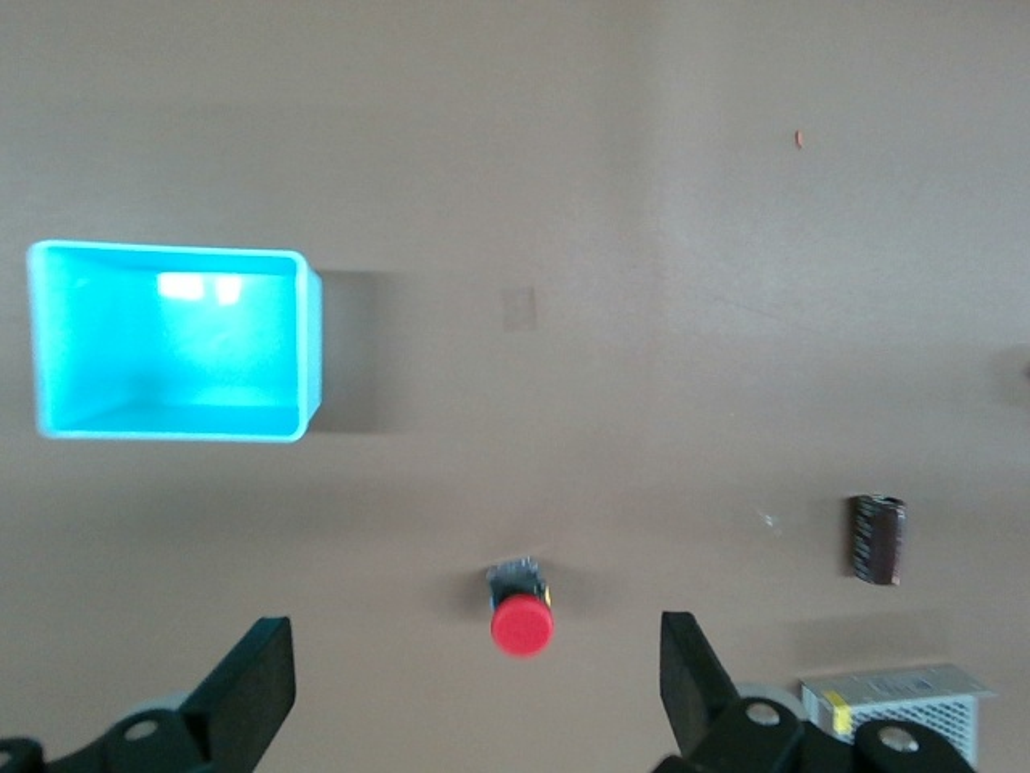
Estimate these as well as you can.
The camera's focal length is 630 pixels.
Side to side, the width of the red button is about 0.037 m.
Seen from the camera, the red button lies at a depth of 0.381 m.
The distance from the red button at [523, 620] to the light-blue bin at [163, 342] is 0.299 m.
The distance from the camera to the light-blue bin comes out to 0.415 m.
